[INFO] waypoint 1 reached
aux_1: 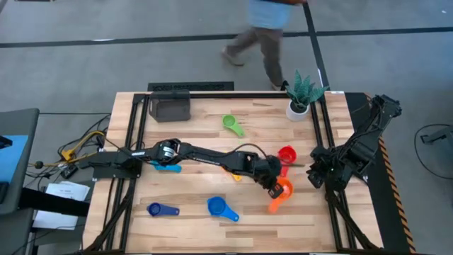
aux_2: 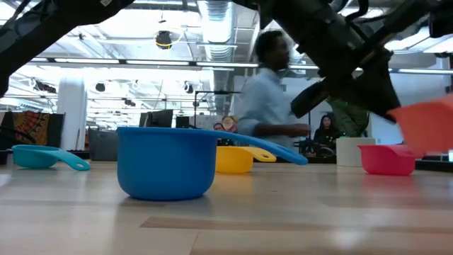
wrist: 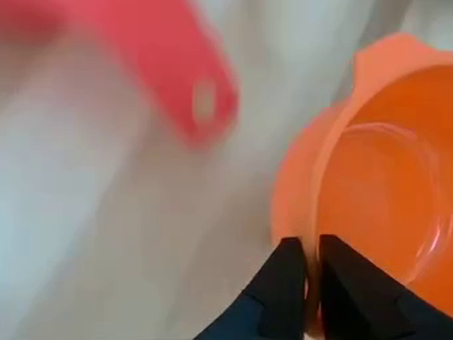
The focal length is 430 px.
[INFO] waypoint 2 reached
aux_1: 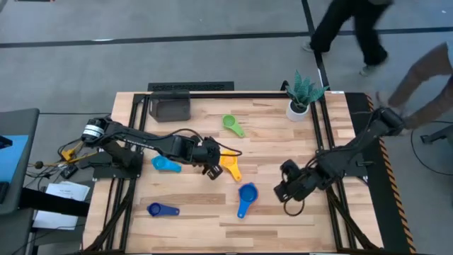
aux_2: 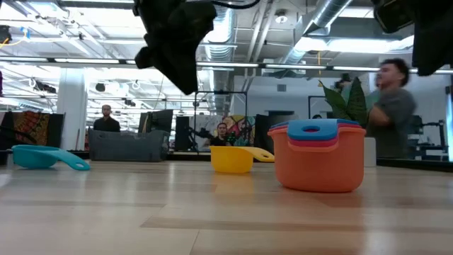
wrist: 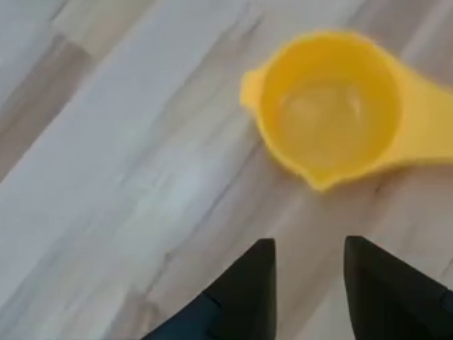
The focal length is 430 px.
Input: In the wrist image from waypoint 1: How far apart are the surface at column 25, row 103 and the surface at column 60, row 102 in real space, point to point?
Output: 1 cm
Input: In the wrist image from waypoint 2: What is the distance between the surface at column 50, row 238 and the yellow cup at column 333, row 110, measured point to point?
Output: 17 cm
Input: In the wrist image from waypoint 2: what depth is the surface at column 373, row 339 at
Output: 8 cm
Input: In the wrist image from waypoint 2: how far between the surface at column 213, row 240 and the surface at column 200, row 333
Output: 17 cm
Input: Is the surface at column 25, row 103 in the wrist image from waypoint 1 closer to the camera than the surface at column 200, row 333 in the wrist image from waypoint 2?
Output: nope
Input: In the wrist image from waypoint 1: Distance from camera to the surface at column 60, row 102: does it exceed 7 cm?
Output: yep
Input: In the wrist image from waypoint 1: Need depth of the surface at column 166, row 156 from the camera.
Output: 17 cm
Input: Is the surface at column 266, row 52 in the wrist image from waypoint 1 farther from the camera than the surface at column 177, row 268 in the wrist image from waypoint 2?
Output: nope
